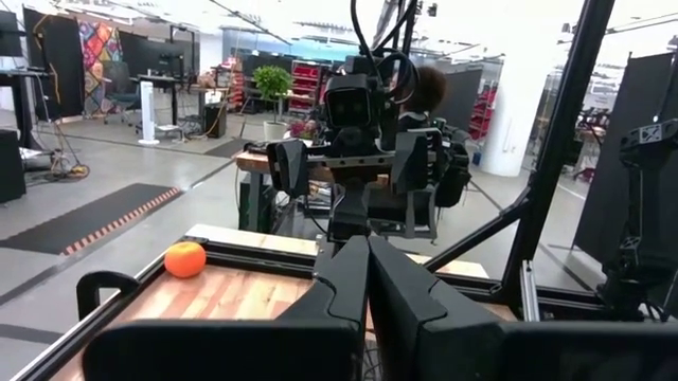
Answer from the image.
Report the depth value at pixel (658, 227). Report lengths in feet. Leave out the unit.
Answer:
2.2
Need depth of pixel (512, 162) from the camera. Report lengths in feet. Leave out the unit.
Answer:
16.4
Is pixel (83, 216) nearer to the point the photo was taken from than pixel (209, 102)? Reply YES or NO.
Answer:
YES.
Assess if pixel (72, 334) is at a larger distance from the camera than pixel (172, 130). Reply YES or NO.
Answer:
NO.
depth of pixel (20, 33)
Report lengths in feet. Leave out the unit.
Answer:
10.8
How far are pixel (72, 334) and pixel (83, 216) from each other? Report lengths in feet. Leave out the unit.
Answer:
9.1
